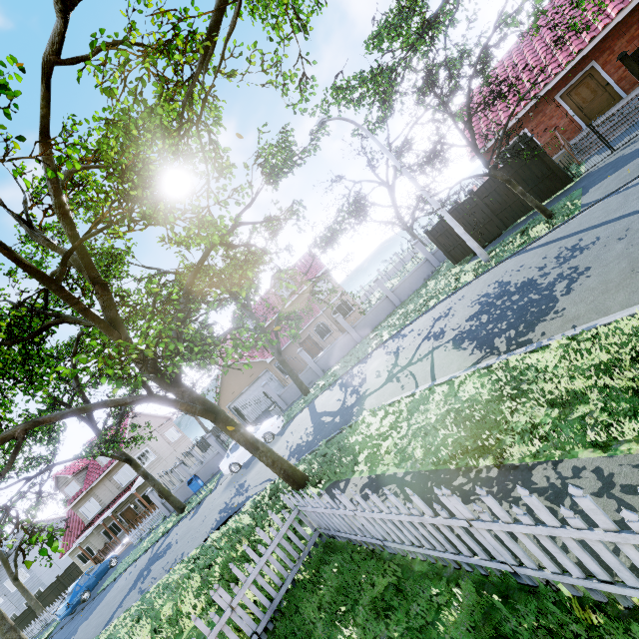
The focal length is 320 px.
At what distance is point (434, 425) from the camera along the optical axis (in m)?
6.53

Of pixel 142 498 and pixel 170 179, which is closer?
pixel 170 179

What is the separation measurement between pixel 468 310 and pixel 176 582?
1254cm

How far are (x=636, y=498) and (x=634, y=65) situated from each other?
14.7 metres

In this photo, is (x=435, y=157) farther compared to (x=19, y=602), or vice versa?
(x=19, y=602)

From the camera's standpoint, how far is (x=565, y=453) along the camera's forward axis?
381cm

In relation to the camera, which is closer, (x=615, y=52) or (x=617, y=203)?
(x=617, y=203)

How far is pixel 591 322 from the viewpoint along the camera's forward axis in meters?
5.58

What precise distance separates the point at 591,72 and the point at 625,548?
2119 cm

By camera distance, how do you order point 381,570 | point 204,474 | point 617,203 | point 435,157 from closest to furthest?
point 381,570 < point 617,203 < point 435,157 < point 204,474

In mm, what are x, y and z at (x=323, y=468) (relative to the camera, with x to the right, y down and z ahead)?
(127, 4212, 9016)

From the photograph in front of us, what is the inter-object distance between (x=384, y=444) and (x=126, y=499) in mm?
32989

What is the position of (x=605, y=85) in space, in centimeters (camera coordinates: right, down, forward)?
(1328, -1087, 1484)

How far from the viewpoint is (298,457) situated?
39.8ft

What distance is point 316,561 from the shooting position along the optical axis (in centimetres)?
557

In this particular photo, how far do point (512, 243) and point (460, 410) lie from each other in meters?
9.92

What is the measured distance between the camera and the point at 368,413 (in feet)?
32.8

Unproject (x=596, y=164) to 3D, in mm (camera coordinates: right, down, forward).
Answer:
(10853, -6082, 12516)

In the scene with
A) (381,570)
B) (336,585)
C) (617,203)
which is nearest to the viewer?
(381,570)

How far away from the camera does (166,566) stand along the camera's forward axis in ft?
45.5

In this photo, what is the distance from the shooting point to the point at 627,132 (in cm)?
1279

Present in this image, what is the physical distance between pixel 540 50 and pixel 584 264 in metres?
16.7

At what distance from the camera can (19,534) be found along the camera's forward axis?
124 feet
